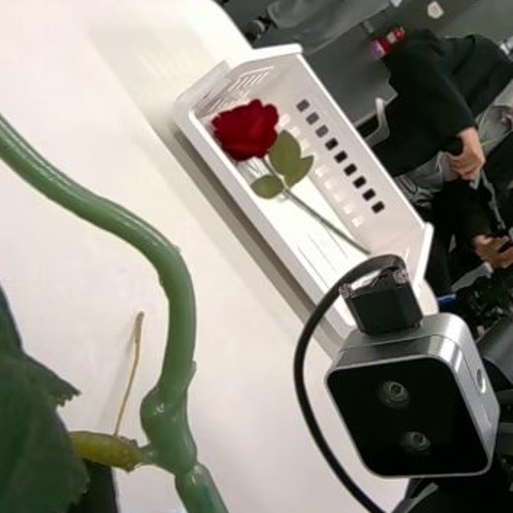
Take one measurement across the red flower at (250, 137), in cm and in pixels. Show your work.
Real span ≈ 7.1 cm
Edges: (239, 106), (258, 158)
Span in the image = √((258 − 239)² + (158 − 106)²) = 55 px
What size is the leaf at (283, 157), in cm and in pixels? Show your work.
Real span ≈ 4.9 cm
Edges: (276, 171), (294, 139)
Span in the image = √((294 − 276)² + (171 − 139)²) = 37 px
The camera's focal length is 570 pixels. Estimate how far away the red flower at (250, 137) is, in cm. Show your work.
Depth = focal length × real span / span in the image = 570 × 7.1 / 55 = 73.6 cm
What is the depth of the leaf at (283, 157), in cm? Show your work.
Depth = focal length × real span / span in the image = 570 × 4.9 / 37 = 75.5 cm
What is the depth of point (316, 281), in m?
0.683
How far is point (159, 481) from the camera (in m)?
0.412
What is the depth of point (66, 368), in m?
0.405
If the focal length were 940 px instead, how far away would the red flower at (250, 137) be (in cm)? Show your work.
Depth = focal length × real span / span in the image = 940 × 7.1 / 55 = 121.3 cm
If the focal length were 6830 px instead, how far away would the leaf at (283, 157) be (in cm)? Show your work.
Depth = focal length × real span / span in the image = 6830 × 4.9 / 37 = 904.5 cm
